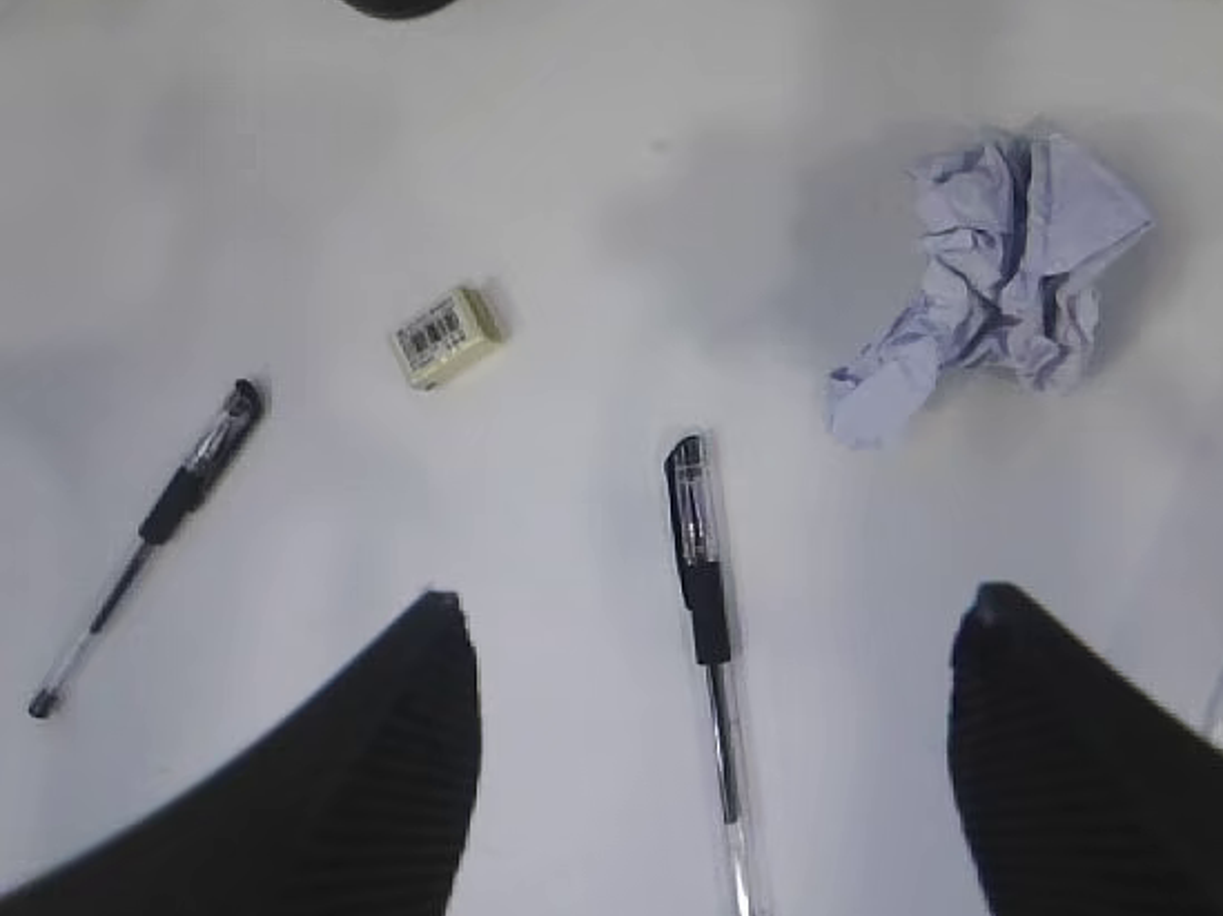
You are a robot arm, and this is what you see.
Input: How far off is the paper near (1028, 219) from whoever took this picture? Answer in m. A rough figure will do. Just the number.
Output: 0.28
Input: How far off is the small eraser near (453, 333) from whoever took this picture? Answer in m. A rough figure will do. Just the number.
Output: 0.36
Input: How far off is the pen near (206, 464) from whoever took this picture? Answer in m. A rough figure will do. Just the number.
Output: 0.39
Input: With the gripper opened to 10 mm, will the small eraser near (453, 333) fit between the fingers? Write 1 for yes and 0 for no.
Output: 0
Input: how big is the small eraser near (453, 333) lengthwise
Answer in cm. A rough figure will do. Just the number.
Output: 3
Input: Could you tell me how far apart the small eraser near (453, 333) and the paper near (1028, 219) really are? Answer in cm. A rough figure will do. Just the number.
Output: 19
